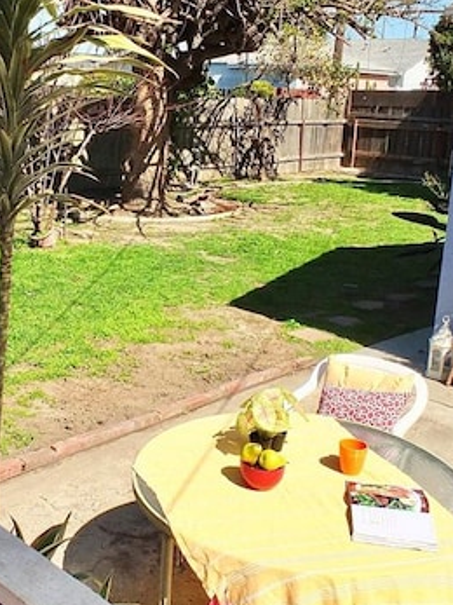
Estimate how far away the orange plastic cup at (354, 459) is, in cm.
317.6
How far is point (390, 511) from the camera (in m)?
2.795
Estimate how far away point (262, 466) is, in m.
3.014
